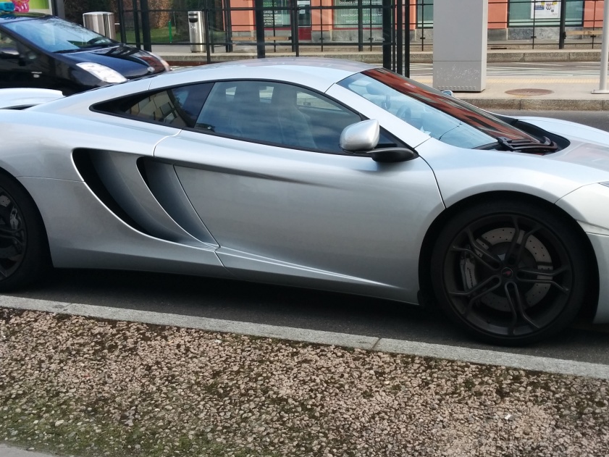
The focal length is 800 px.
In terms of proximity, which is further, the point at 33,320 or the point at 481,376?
the point at 33,320

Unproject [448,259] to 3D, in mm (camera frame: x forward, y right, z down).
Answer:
(3641, 656, 141)

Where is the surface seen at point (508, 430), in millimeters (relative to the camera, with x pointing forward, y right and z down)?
(2860, 724, 715)

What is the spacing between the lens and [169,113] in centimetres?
428

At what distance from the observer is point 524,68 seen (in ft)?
58.7

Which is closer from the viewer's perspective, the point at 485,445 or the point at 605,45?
the point at 485,445

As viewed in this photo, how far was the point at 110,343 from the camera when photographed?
12.2 feet

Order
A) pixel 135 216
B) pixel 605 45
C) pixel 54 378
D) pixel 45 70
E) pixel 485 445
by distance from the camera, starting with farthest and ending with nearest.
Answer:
pixel 605 45
pixel 45 70
pixel 135 216
pixel 54 378
pixel 485 445

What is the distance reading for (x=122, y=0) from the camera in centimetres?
1442

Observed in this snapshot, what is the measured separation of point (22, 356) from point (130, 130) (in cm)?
130

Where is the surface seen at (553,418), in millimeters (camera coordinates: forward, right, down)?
(2908, 900, 687)

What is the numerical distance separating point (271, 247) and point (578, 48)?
2060cm

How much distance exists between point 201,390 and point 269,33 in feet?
50.1

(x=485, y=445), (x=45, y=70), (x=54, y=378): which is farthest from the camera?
(x=45, y=70)

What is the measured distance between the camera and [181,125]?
423 cm

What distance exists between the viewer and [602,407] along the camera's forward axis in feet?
9.70

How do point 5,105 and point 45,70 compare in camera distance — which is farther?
point 45,70

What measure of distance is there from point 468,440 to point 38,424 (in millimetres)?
1600

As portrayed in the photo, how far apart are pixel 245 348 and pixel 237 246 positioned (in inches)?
26.2

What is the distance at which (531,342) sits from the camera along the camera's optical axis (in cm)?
362

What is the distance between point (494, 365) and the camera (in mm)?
3318

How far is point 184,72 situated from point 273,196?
3.40ft

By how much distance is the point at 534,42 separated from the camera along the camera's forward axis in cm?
2448
